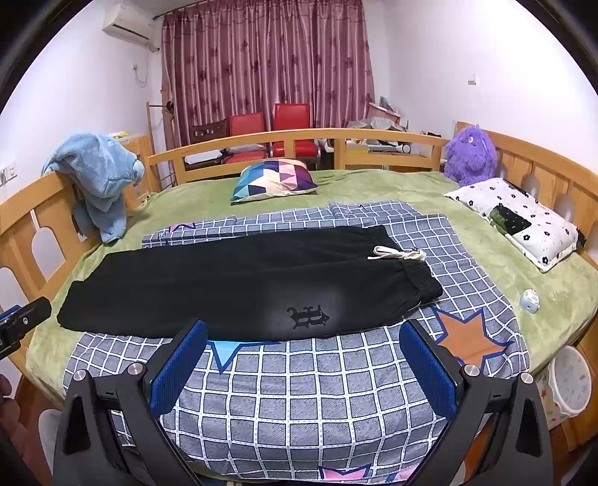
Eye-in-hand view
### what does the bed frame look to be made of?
light-coloured wood

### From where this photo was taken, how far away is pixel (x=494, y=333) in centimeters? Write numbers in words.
thirty-two centimetres

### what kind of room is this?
a bedroom

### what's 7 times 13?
91

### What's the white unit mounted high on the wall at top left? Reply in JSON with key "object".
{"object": "air conditioner"}

